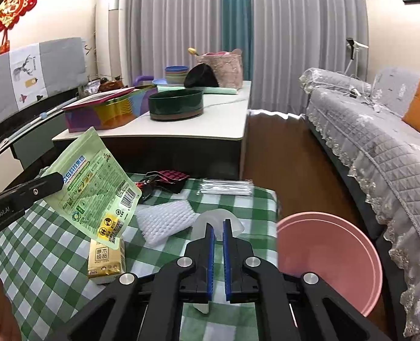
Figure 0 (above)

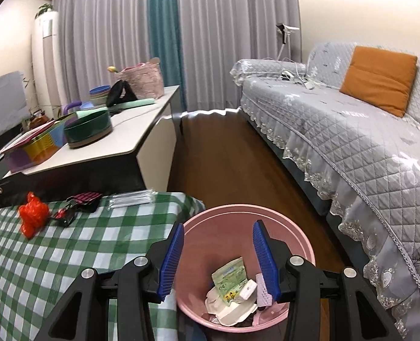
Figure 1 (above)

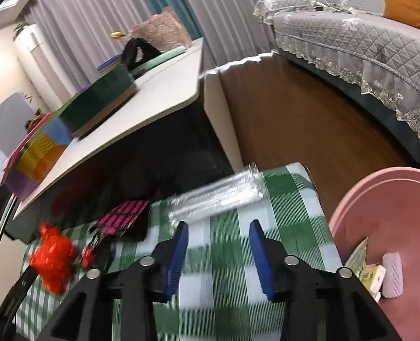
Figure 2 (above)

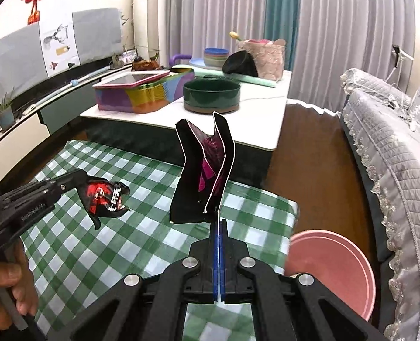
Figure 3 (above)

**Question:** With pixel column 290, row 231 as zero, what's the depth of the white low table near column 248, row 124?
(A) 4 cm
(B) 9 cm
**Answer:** B

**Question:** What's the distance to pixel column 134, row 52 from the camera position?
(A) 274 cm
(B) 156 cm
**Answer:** B

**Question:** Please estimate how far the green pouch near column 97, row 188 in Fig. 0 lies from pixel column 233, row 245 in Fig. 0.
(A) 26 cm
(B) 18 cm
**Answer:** B

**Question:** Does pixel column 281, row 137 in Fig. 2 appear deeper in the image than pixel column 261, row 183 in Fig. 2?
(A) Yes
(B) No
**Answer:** A

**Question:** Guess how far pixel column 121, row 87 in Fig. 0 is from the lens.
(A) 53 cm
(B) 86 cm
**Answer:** A

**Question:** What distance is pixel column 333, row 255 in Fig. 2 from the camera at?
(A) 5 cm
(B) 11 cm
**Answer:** B

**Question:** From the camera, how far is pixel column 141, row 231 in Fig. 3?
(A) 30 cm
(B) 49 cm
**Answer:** A

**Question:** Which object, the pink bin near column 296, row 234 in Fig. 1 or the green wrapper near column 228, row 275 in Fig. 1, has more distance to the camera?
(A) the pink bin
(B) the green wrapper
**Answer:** B

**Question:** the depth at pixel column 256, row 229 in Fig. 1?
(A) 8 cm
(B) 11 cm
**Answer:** B

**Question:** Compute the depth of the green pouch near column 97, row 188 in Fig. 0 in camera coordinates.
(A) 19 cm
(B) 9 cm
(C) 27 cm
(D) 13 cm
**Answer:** A

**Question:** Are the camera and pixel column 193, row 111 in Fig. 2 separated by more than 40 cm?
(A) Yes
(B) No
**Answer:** B

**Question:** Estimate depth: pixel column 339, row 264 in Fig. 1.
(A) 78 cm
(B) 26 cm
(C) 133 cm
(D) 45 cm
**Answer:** D

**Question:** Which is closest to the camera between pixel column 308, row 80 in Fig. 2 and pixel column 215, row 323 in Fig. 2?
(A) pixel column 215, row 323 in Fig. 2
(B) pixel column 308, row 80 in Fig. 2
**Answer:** A

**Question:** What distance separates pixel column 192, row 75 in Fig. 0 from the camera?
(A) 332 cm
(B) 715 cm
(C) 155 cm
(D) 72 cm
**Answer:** D

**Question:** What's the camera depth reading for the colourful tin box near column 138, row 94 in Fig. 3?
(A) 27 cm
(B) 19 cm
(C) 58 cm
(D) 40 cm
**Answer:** D

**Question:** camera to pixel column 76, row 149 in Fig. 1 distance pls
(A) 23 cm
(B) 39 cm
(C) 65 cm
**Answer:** B

